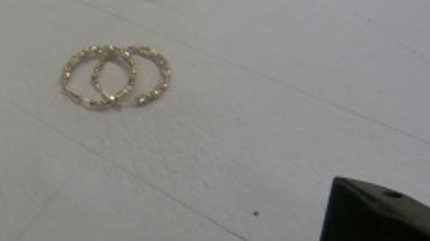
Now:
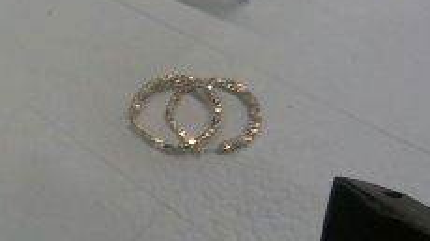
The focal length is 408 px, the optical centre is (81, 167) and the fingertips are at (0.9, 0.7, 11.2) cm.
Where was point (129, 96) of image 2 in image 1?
[61, 66]
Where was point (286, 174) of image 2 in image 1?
[191, 117]
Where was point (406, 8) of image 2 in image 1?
out of view
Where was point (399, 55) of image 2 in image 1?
[283, 17]
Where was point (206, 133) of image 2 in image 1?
[124, 90]
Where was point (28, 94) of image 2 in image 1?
out of view
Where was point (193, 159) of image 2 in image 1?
[115, 113]
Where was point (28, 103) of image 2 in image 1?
out of view
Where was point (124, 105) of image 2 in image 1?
[56, 74]
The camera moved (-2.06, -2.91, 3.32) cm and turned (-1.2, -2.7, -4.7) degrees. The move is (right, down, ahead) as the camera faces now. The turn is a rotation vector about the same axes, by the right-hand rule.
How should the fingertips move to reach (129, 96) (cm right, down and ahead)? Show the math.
Same point in image 1: (61, 66)
Lens distortion: small
With the camera's turn undone = (61, 66) rotated by (1.2, 2.7, 4.7) degrees = (89, 56)
Shift in x = 89 - 129 = -40 px
Pixels from centre = 89 - 81 = 8 px
Depth = (focal length × move right - pixels from centre × move ahead) / shift = (408 × (-2.06) - 8 × 3.32) / (-40) = (-840.48 - 26.56) / (-40) = -867.04 / (-40) = 21.7 cm
Right of the camera = (x - centre x) × depth / focal length = (129 - 81) × 21.7 / 408 = 2.6 cm
Down from the camera = (y - centre y) × depth / focal length = (96 - 167) × 21.7 / 408 = -3.8 cm
From the fingertips = (right, down, depth) - fingertips = (2.6, -3.8, 21.7) - (0.9, 0.7, 11.2) = (1.7, -4.5, 10.5) cm
Between the fingers? no
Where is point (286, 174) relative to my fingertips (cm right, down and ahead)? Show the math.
Same point in image 1: (191, 117)
Lens distortion: small
With the camera's turn undone = (191, 117) rotated by (1.2, 2.7, 4.7) degrees = (216, 118)
Shift in x = 216 - 286 = -70 px
Pixels from centre = 216 - 81 = 135 px
Depth = (focal length × move right - pixels from centre × move ahead) / shift = (408 × (-2.06) - 135 × 3.32) / (-70) = (-840.48 - 448.2) / (-70) = -1288.68 / (-70) = 18.4 cm
Right of the camera = (x - centre x) × depth / focal length = (286 - 81) × 18.4 / 408 = 9.2 cm
Down from the camera = (y - centre y) × depth / focal length = (174 - 167) × 18.4 / 408 = 0.3 cm
From the fingertips = (right, down, depth) - fingertips = (9.2, 0.3, 18.4) - (0.9, 0.7, 11.2) = (8.3, -0.4, 7.2) cm
Between the fingers? no
